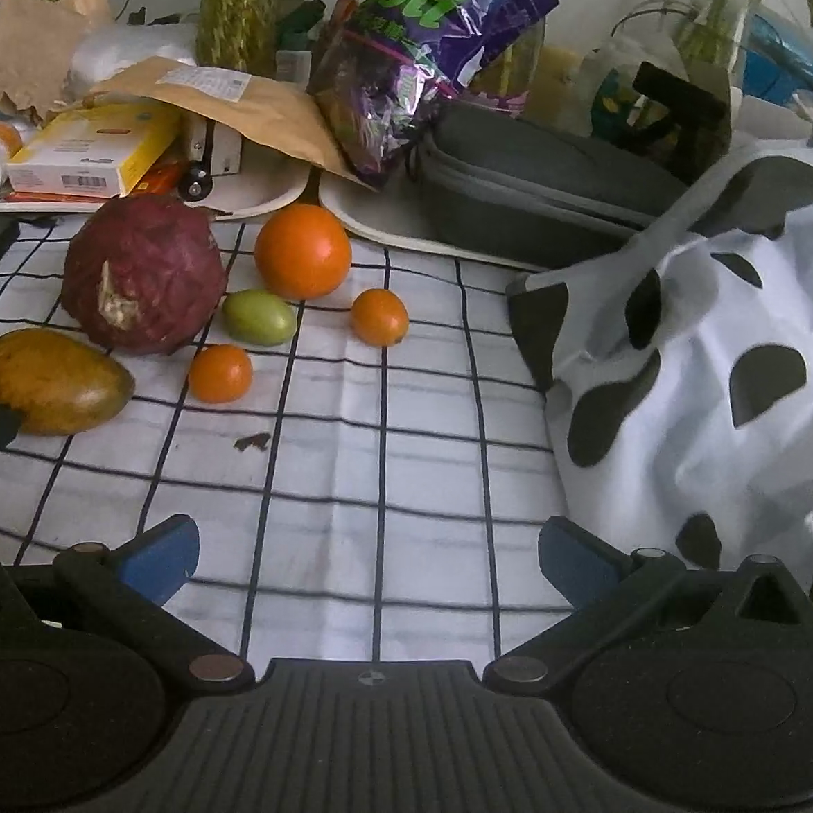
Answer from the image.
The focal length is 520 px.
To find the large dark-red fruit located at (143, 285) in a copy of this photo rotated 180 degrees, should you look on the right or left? Right
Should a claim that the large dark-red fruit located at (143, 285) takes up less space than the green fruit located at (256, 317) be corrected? Yes
